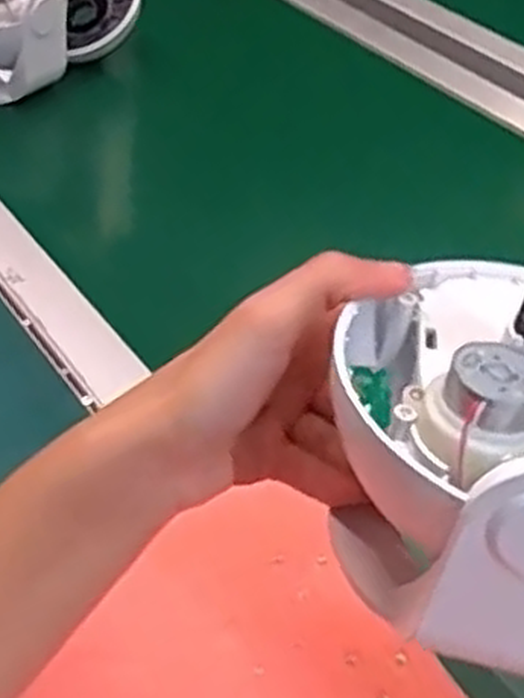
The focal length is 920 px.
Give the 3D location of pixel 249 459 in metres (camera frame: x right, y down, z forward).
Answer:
(-0.006, 0.040, 0.352)

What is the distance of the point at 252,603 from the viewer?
423mm

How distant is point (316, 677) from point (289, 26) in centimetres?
65.9

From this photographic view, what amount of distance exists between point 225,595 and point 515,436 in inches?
8.30

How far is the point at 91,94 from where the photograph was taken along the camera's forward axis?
2.843 ft

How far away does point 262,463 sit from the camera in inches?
13.84

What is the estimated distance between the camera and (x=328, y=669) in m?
0.41

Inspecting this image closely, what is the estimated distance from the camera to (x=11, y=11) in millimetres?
654

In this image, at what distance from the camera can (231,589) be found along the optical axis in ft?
1.40

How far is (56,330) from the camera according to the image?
553 millimetres

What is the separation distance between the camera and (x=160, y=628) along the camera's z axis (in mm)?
405

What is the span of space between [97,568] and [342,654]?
14.5cm

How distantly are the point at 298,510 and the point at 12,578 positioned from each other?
0.630 feet

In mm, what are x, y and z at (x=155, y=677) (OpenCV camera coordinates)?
(-45, 134, 391)

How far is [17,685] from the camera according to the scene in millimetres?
307

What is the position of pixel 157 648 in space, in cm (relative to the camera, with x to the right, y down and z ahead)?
(-4.5, 12.5, 39.9)

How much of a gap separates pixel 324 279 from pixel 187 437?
6.7 cm

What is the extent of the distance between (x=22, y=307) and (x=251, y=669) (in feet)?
0.86
